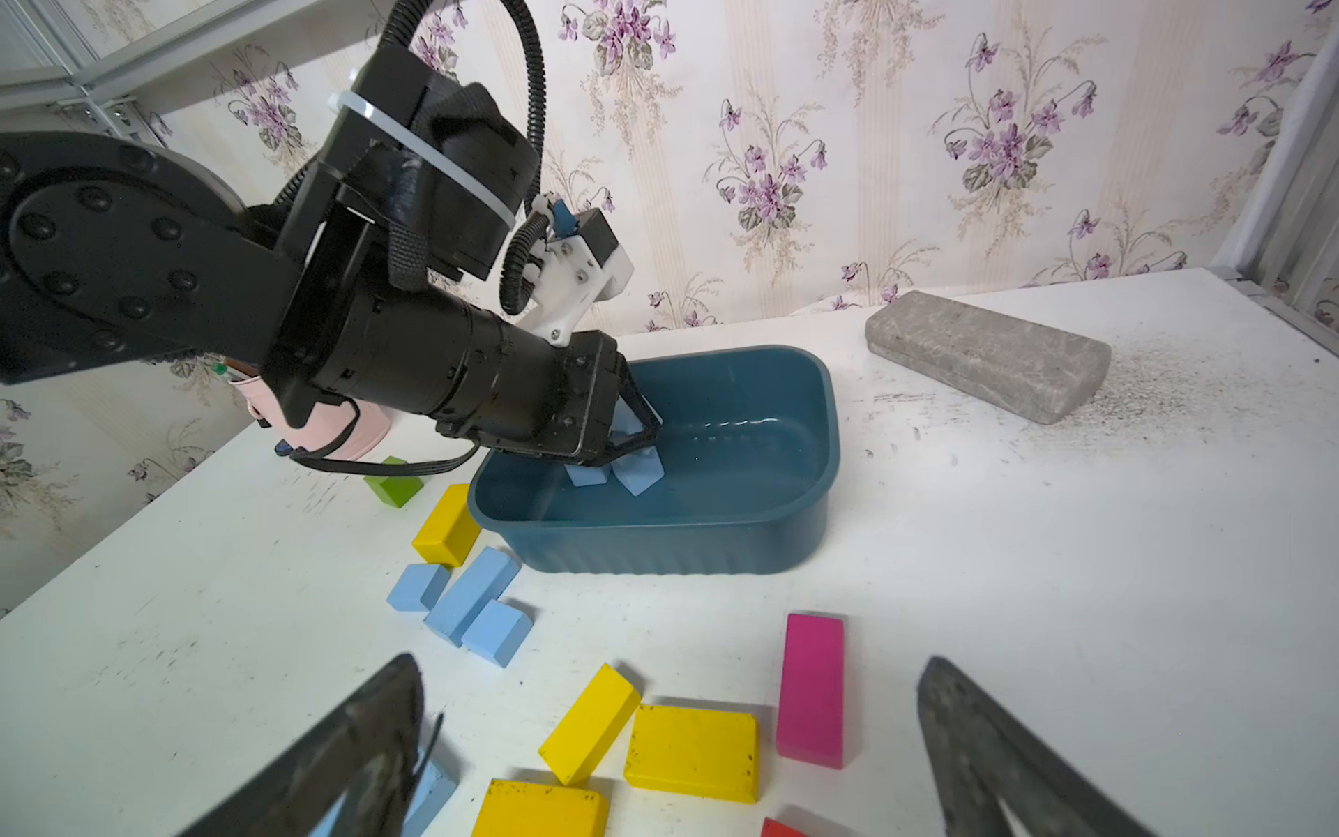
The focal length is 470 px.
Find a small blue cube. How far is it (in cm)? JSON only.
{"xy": [499, 629], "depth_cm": 29.6}
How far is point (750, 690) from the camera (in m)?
0.247
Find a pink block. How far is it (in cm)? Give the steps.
Pixel: (811, 713)
Opposite edges: (781, 690), (843, 692)
Size in the image = √((843 − 781)² + (692 − 690)²) = 62 px
Real size ≈ 2.9 cm
Distance = focal length × real size ÷ size in the image = 470 × 2.9 ÷ 62 = 22.0 cm
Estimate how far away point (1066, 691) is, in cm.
21.4
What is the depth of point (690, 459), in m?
0.389
